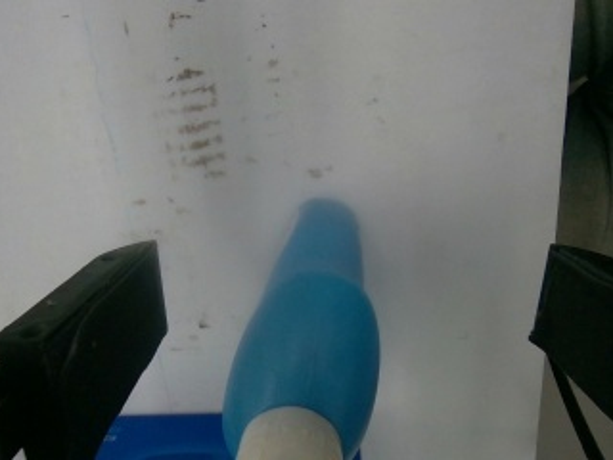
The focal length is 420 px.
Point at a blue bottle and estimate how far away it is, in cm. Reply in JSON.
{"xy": [301, 384], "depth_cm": 12.9}
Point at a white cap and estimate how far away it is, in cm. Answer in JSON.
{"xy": [288, 434], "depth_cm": 11.8}
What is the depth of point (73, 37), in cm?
26.7
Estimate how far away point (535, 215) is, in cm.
28.3
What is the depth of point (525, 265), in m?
0.29
